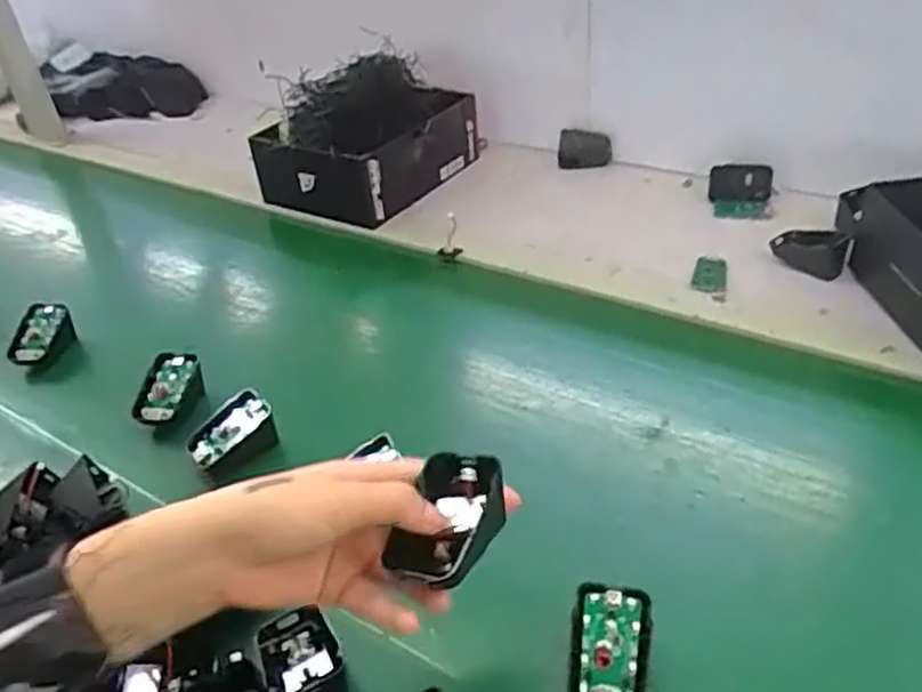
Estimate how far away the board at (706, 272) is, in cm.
76.0
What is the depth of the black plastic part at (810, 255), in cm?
76.0
